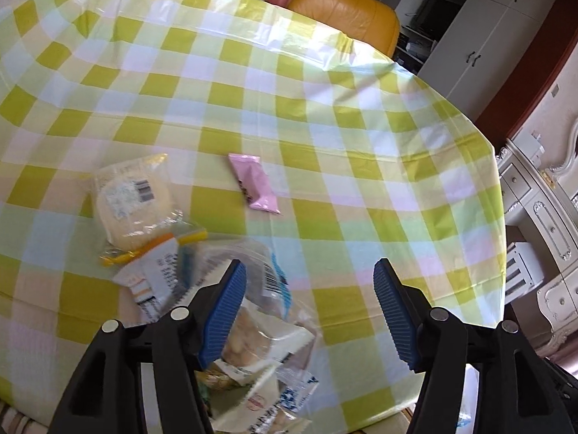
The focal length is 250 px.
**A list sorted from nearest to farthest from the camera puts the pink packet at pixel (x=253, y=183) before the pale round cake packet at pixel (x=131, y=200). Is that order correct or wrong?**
wrong

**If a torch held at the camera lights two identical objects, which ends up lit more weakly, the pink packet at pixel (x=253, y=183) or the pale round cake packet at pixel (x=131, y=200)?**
the pink packet

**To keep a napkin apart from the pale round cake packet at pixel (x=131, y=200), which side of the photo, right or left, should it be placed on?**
right

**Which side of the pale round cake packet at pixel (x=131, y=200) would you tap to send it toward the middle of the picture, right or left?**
left

